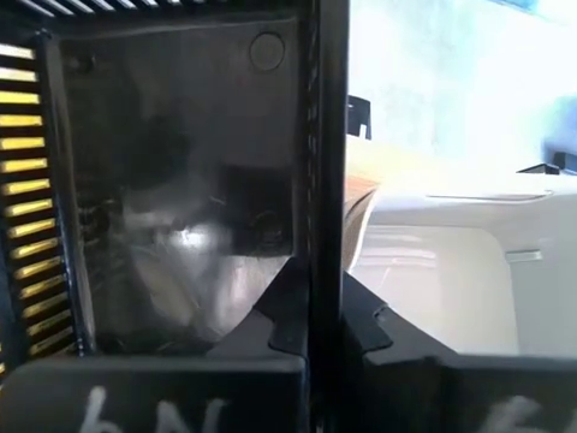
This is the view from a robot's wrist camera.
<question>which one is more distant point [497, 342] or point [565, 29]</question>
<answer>Point [565, 29].</answer>
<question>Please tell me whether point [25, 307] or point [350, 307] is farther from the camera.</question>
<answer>Point [25, 307].</answer>
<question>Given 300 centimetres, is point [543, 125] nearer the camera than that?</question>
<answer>Yes.</answer>
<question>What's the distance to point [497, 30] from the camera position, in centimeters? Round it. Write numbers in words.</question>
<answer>One hundred seventy-six centimetres.</answer>
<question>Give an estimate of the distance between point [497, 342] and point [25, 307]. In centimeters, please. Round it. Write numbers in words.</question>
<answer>Twenty-nine centimetres.</answer>
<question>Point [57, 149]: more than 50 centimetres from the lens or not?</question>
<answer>No.</answer>
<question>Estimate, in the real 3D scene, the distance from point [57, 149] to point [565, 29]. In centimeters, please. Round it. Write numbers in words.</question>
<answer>Two hundred thirty-six centimetres.</answer>
